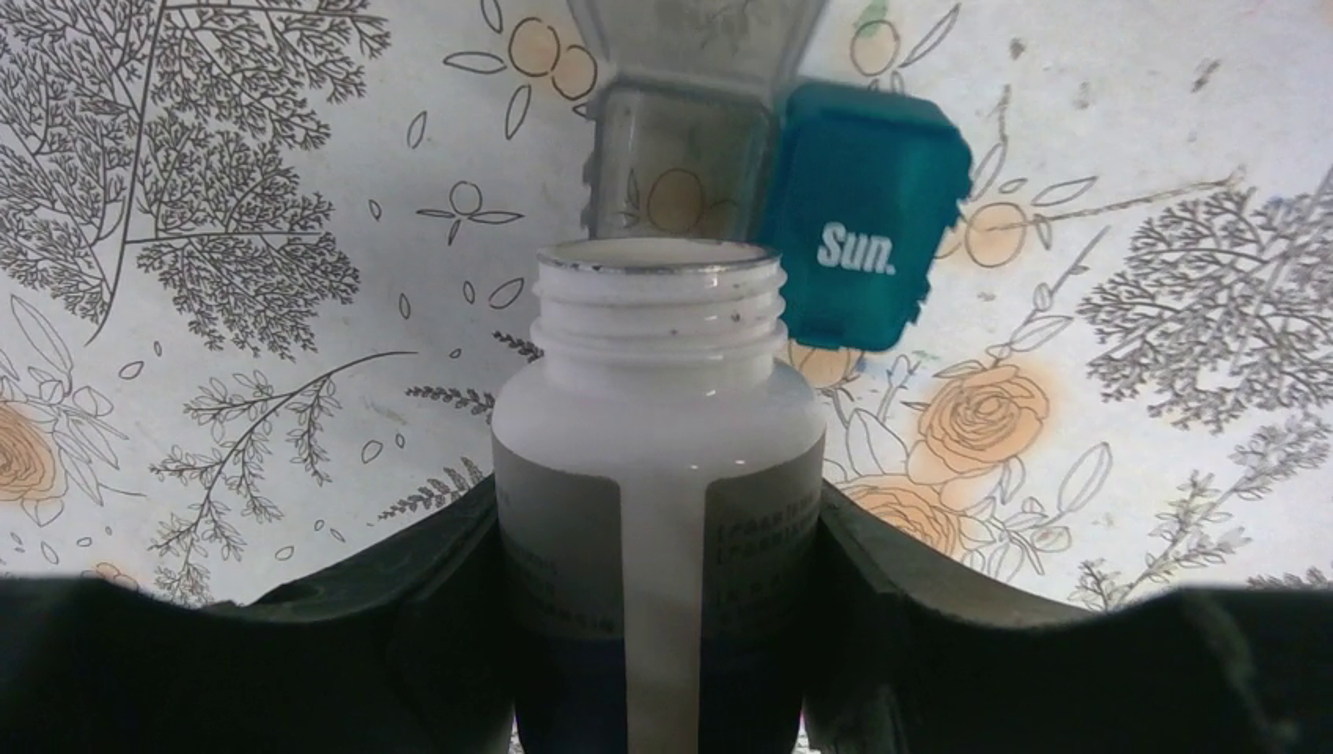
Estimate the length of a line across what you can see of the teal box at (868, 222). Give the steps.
True size ≈ 2.8 cm
Edges: (765, 201), (940, 238)
Size in the image = √((940 − 765)² + (238 − 201)²) = 179 px
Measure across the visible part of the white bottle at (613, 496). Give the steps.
True size ≈ 4.4 cm
Edges: (499, 496), (818, 496)
Size in the image = 818 − 499 = 319 px
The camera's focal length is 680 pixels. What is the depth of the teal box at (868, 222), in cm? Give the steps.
Distance = focal length × true size / size in the image = 680 × 2.8 / 179 = 10.6 cm
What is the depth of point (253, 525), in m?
0.186
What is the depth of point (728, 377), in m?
0.086
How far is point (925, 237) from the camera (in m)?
0.106
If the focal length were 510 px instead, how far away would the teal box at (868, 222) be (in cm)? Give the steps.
Distance = focal length × true size / size in the image = 510 × 2.8 / 179 = 8.0 cm
